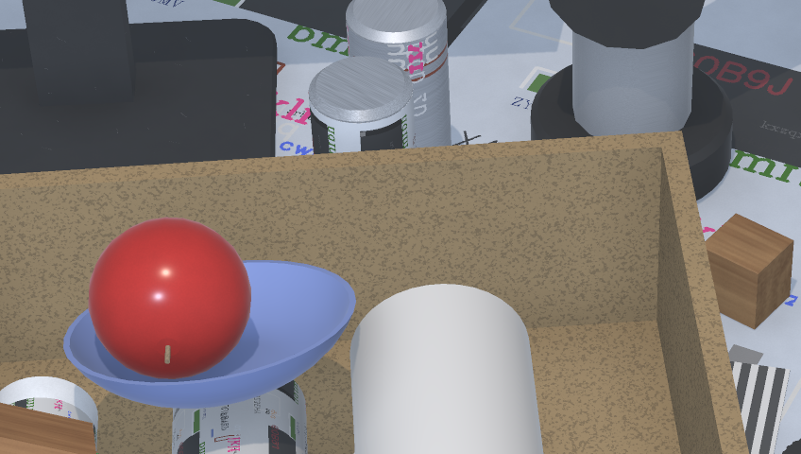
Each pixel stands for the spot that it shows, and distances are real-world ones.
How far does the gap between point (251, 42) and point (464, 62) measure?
5.03 inches

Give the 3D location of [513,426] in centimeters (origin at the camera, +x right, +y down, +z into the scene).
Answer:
(5.1, 9.1, 120.1)

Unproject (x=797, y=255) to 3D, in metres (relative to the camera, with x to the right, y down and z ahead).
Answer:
(0.215, 0.016, 1.426)

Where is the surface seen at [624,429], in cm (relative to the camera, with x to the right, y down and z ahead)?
(11.3, 10.2, 132.5)

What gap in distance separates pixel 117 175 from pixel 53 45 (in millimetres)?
222

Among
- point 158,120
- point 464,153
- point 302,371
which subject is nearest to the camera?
point 302,371

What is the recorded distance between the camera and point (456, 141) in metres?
1.513

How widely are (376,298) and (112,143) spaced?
22.6 centimetres

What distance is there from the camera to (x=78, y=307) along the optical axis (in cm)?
135.9

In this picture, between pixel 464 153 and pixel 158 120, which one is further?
pixel 158 120

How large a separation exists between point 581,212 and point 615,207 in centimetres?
1.7

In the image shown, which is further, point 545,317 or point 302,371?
point 545,317

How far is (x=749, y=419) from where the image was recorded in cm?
133.1

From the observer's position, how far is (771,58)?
1.559m

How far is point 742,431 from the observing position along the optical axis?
3.795 ft

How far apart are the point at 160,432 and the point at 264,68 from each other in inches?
11.72

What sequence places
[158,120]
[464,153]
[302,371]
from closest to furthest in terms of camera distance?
[302,371], [464,153], [158,120]

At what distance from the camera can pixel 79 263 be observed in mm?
1340

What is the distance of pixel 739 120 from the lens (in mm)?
1516

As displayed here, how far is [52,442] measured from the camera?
3.812ft

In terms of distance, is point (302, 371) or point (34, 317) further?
point (34, 317)

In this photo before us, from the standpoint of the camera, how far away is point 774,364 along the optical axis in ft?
4.471

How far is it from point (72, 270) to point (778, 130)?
0.425 meters
